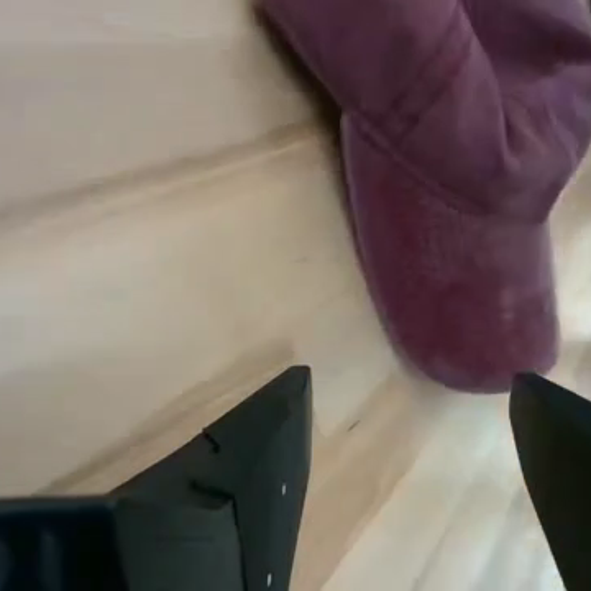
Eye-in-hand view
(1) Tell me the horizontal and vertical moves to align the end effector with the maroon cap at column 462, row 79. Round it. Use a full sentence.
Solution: Getting the TCP in line with the maroon cap at column 462, row 79 takes 0.02 m right and 0.06 m up.
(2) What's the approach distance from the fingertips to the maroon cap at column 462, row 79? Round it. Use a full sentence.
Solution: In the gripper's forward direction, the gap from the tips to the maroon cap at column 462, row 79 measures 0.09 m.
